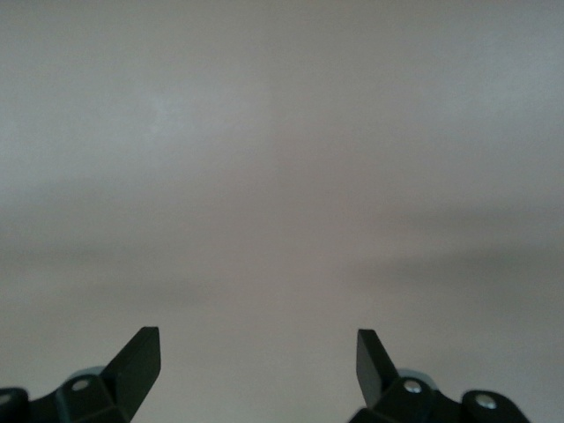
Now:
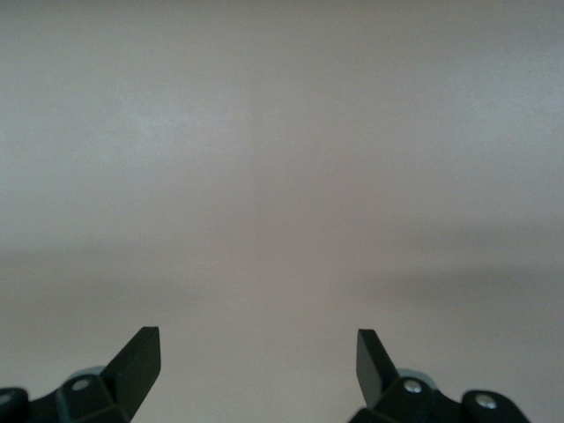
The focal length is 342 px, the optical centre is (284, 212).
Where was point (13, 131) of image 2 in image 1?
[24, 119]
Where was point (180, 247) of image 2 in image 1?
[203, 228]
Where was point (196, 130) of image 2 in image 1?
[213, 106]
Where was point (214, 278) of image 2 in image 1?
[240, 258]
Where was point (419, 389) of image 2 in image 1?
on the gripper
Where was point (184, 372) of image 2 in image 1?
[214, 354]
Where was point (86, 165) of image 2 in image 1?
[102, 149]
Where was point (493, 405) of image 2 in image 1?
on the gripper
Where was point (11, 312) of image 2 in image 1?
[36, 304]
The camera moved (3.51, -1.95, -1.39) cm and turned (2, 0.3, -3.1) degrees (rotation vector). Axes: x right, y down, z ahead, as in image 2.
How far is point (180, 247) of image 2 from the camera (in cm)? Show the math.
Match in image 1: (203, 228)
Lens distortion: small
Without the rotation = (203, 228) rotated by (-2, -0.3, 3.1) degrees = (200, 236)
Parallax in x = 200 - 180 = 20 px
Pixels from centre = 200 - 284 = -84 px
Depth = (focal length * move right - pixels from centre * move ahead) / parallax = (342 * 3.51 - (-84) * (-1.39)) / 20 = (1200.42 - 116.76) / 20 = 1083.66 / 20 = 54.2 cm
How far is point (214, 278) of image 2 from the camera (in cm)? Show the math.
Match in image 1: (240, 258)
Lens distortion: small
Without the rotation = (240, 258) rotated by (-2, -0.3, 3.1) degrees = (235, 268)
Parallax in x = 235 - 214 = 21 px
Pixels from centre = 235 - 284 = -49 px
Depth = (focal length * move right - pixels from centre * move ahead) / parallax = (342 * 3.51 - (-49) * (-1.39)) / 21 = (1200.42 - 68.11) / 21 = 1132.31 / 21 = 53.9 cm
